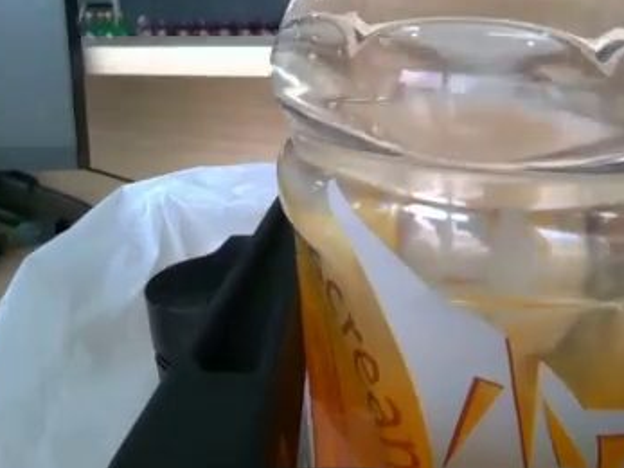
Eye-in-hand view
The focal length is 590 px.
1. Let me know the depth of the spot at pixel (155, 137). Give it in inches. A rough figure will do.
20
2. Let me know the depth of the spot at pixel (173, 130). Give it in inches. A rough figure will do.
20
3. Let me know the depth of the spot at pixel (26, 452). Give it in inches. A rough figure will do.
8
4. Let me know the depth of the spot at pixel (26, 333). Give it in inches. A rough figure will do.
8
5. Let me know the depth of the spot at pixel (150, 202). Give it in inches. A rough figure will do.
10
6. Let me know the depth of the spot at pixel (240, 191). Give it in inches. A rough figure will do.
9
